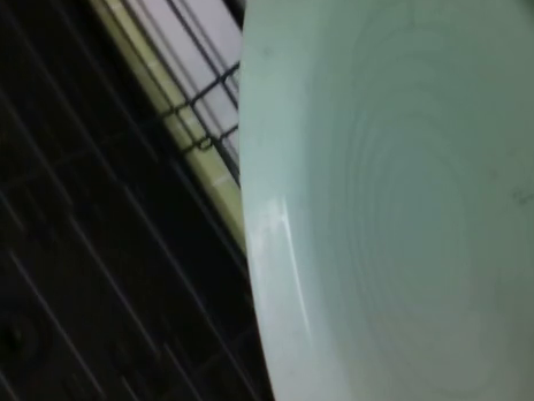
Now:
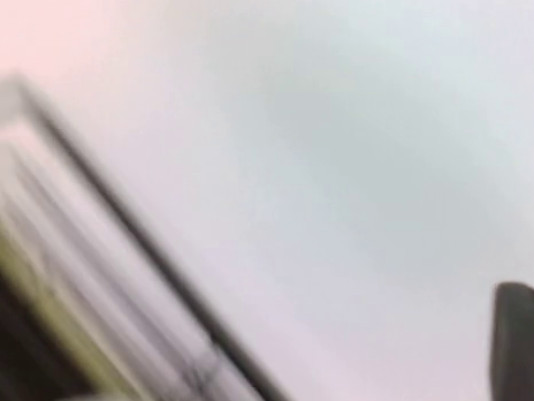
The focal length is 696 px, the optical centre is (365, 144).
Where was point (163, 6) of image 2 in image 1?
out of view
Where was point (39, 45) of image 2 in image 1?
out of view
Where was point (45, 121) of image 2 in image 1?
out of view
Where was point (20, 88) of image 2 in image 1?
out of view
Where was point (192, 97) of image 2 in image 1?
out of view
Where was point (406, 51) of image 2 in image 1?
out of view
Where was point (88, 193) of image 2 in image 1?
out of view
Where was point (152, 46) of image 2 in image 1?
out of view
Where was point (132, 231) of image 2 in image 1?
out of view
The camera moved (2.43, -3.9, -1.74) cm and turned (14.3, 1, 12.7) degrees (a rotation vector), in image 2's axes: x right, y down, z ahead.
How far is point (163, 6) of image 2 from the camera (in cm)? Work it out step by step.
In image 1: out of view, so can't triangulate
Depth by eye ≈ 31.6 cm
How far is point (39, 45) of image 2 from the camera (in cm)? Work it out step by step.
In image 1: out of view, so can't triangulate
Depth by eye ≈ 37.1 cm
